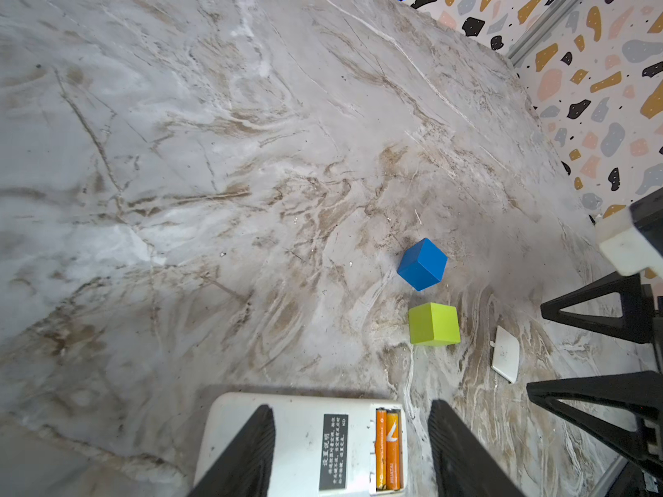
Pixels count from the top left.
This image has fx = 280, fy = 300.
Which side edge, right or left, could the lime green cube near <432, 318> reach only after the longer sideways trip? Answer: left
Does the lime green cube near <432, 318> come before or after the image centre in a left-to-right scan? Answer: after
